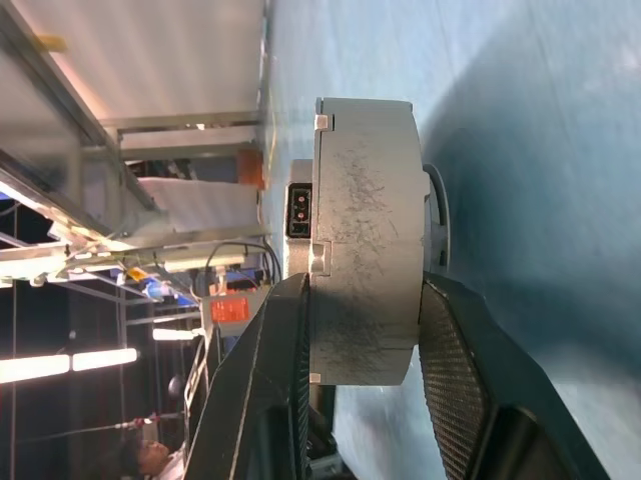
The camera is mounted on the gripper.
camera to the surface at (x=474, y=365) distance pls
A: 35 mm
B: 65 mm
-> B
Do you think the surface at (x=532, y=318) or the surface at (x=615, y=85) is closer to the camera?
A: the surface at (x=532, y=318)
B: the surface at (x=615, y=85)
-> B
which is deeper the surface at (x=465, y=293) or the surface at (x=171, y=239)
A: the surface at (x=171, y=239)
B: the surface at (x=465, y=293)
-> A
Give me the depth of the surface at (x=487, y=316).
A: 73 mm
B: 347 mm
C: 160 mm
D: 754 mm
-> A
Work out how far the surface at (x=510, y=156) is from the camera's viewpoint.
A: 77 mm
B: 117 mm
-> B
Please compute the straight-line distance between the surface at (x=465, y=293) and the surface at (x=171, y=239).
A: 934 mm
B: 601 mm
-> A
